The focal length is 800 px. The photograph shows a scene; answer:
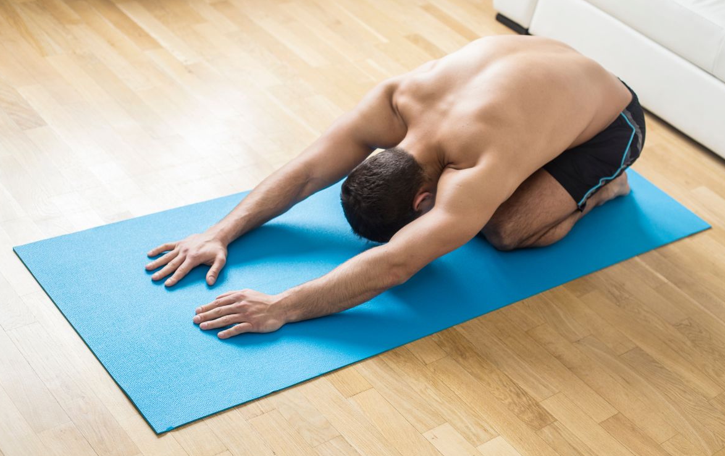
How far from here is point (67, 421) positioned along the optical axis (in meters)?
1.70

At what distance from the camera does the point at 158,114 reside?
273 cm

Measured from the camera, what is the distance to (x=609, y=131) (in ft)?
7.98

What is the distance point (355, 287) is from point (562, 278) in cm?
71

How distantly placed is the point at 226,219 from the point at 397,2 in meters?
1.94

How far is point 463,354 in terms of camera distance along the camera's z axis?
6.78 feet

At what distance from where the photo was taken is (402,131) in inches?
89.8

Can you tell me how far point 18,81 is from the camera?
2712 mm

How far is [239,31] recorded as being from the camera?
3289 mm

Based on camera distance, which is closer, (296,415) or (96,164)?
(296,415)

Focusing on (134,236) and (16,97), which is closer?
(134,236)

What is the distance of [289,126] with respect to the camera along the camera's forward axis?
2.80 metres

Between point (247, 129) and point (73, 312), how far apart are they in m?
1.01

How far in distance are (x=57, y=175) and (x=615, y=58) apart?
219 centimetres

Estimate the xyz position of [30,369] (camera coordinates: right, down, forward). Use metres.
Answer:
(-0.74, 0.32, 1.79)

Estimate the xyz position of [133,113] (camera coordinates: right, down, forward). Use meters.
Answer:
(-0.77, -0.39, 2.70)

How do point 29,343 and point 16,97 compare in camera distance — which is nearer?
point 29,343

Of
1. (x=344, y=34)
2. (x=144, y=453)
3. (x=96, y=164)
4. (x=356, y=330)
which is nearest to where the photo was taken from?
(x=144, y=453)

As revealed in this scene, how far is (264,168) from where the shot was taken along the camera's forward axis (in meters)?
2.58

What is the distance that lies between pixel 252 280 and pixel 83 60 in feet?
4.25

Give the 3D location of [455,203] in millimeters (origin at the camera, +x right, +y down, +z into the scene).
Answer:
(232, -61, 1999)

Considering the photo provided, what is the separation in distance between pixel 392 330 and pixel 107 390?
2.35ft

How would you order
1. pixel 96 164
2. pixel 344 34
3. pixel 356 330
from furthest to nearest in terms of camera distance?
1. pixel 344 34
2. pixel 96 164
3. pixel 356 330
